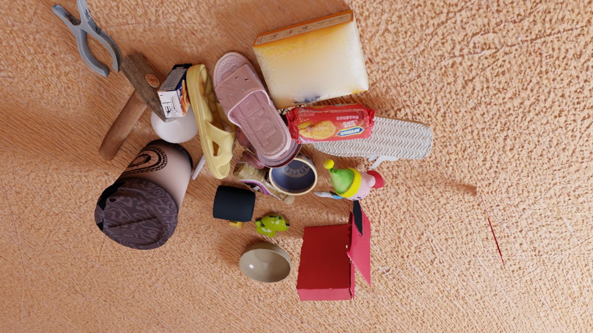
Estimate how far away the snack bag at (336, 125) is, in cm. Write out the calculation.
Opposite edges: (287, 125), (373, 120)
Real span across the view ≈ 17.4 cm
Apparent span = √((373 − 287)² + (125 − 120)²) = 86 px
Focal length ≈ 430 px
Depth = focal length × real span / apparent span = 430 × 17.4 / 86 = 87.0 cm
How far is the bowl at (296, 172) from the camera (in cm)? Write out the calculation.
Opposite edges: (273, 187), (315, 166)
Real span across the view ≈ 10.9 cm
Apparent span = √((315 − 273)² + (187 − 166)²) = 47 px
Depth = focal length × real span / apparent span = 430 × 10.9 / 47 = 99.7 cm
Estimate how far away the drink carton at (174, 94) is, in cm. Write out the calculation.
Opposite edges: (175, 65), (172, 117)
Real span across the view ≈ 10.8 cm
Apparent span = √((175 − 172)² + (117 − 65)²) = 52 px
Depth = focal length × real span / apparent span = 430 × 10.8 / 52 = 89.3 cm
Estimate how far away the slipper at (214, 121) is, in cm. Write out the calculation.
Opposite edges: (199, 64), (226, 176)
Real span across the view ≈ 25.1 cm
Apparent span = √((226 − 199)² + (176 − 64)²) = 115 px
Depth = focal length × real span / apparent span = 430 × 25.1 / 115 = 93.9 cm
